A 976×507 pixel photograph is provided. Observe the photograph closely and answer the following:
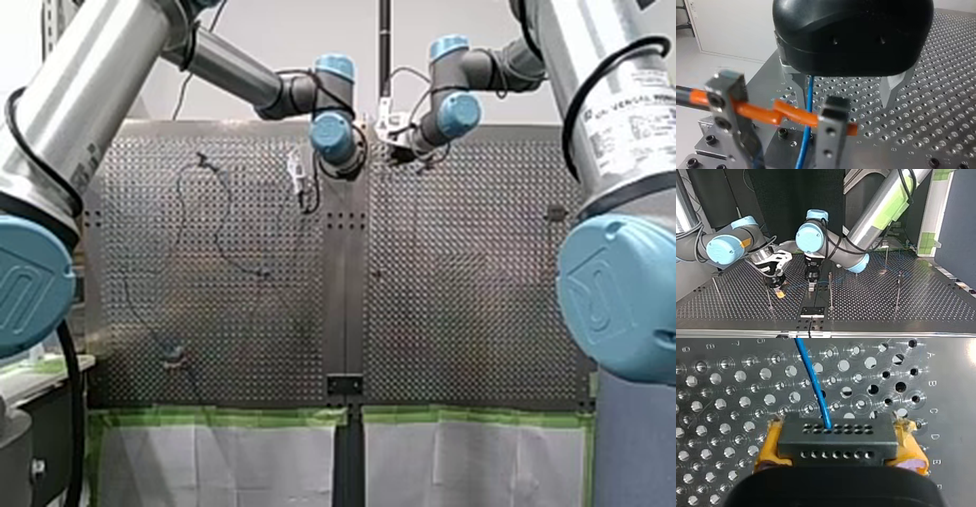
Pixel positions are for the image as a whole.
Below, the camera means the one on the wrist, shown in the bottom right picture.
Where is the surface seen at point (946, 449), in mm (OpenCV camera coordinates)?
(99, 22, 261)

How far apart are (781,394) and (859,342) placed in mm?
75

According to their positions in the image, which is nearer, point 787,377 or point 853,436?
point 853,436

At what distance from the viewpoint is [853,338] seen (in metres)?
0.253

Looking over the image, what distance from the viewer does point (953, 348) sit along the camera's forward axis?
24.3 centimetres

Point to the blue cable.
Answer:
[803,356]

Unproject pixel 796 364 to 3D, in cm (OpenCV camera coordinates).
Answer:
(-2.3, -4.6, 25.3)

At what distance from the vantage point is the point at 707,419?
0.266 m

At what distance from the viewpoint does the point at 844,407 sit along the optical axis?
0.877ft

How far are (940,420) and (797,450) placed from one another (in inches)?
7.03

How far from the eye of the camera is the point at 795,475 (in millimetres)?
86

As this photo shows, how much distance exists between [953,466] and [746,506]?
0.739 feet

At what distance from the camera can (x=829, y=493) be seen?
0.260ft

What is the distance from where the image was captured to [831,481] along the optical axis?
0.273ft

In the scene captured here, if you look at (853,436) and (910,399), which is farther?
(910,399)

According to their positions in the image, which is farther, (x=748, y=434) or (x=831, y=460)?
(x=748, y=434)

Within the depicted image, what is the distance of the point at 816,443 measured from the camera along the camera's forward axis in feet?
0.359

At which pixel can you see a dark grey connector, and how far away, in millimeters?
[836, 434], 114 millimeters

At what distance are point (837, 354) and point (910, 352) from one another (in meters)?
0.057
